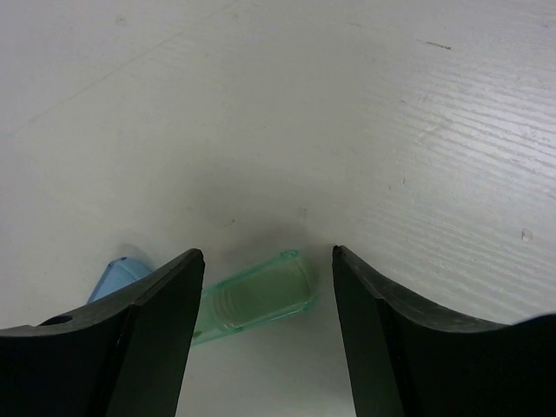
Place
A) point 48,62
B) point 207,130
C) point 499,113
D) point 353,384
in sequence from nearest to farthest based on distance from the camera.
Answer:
point 353,384, point 499,113, point 207,130, point 48,62

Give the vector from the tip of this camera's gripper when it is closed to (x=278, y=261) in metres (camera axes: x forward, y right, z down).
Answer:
(0.004, 0.005, 0.003)

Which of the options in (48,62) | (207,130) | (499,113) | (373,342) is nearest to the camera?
(373,342)

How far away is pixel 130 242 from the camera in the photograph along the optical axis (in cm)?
17.7

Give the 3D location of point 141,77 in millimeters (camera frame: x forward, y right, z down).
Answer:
(168, -69, -66)

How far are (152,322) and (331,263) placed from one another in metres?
0.08

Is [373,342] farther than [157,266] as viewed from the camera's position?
No

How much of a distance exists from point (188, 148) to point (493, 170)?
0.13 m

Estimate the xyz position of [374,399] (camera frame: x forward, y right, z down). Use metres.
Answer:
(0.085, 0.024, 0.047)

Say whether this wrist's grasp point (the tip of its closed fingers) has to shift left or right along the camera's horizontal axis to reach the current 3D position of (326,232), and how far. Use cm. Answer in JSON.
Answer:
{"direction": "right", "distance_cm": 2.6}

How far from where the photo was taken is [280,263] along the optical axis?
151 mm

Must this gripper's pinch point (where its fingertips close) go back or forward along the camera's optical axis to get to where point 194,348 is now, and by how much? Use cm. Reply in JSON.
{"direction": "forward", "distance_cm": 2.2}

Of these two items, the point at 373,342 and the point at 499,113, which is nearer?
the point at 373,342

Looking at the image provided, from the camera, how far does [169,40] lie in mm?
163

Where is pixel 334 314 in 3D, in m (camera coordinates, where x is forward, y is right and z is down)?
(0.153, 0.024, 0.046)

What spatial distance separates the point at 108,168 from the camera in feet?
0.58

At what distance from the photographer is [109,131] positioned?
0.574 feet

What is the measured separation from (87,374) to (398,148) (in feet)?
0.42

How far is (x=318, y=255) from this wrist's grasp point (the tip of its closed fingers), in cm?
2.3

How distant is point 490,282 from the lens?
0.14 metres

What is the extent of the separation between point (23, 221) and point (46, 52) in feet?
0.31

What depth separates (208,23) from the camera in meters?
0.16

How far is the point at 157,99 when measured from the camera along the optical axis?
167 millimetres

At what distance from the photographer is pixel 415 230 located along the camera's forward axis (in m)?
0.14

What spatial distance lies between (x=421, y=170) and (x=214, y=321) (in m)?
0.11

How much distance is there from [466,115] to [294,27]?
0.08 metres

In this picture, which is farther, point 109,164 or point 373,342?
point 109,164
